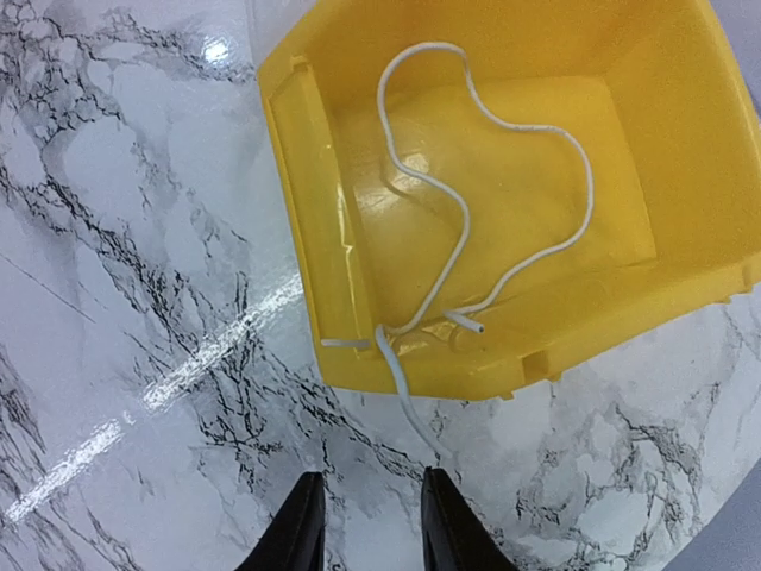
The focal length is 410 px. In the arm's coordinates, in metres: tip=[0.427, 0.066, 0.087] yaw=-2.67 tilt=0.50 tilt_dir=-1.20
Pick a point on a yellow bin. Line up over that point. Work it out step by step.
Yellow bin: at (637, 76)
Spot straight below the gripper: (363, 412)
Error right in the image ≈ 0.130 m
Error up in the image ≈ 0.150 m
Image right, in the arm's axes = (cos(yaw), sin(yaw)) = (cos(-2.67), sin(-2.67)) = (-0.891, -0.454)
Image up, in the arm's axes = (-sin(yaw), cos(yaw)) = (0.454, -0.891)
Move = error right · image right + error up · image up = 0.130 · (-0.891, -0.454) + 0.150 · (0.454, -0.891) = (-0.048, -0.193) m
Goal = tip + move = (0.427, 0.066) + (-0.048, -0.193) = (0.379, -0.127) m
Distance to move = √((-0.048)² + (-0.193)²) = 0.199 m
Already lined up (within 0.02 m)? 0.199 ≥ 0.02, so no
